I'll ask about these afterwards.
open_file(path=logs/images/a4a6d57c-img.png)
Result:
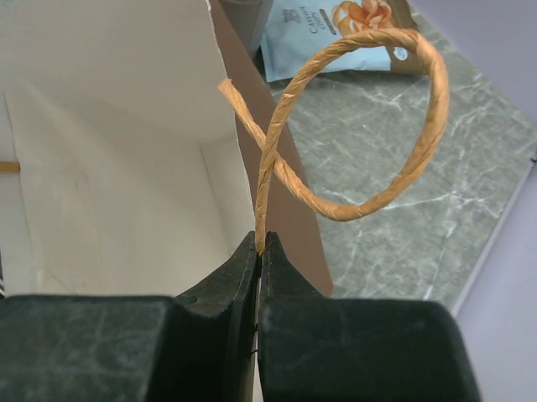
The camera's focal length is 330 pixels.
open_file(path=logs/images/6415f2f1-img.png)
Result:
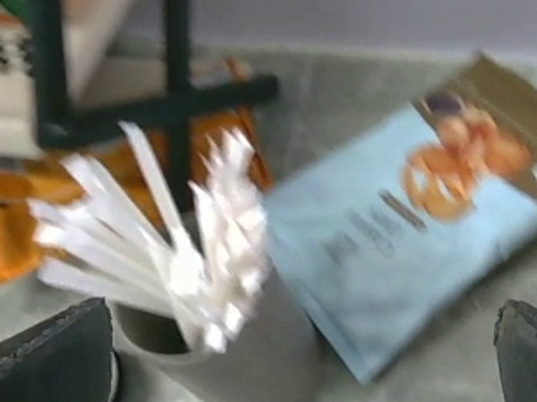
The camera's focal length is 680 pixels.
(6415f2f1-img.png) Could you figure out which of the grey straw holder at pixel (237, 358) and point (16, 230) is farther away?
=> point (16, 230)
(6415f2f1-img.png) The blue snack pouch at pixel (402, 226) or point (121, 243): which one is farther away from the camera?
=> blue snack pouch at pixel (402, 226)
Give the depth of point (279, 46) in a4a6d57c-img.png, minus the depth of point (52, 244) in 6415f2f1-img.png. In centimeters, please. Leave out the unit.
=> 6.5
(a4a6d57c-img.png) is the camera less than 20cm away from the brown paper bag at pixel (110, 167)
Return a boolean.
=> False
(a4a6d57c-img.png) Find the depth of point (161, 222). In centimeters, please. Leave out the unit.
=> 37.5
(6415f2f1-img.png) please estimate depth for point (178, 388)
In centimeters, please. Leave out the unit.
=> 56.9
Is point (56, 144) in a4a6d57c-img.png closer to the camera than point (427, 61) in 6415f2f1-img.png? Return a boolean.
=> True
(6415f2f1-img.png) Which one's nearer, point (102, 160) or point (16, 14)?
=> point (16, 14)
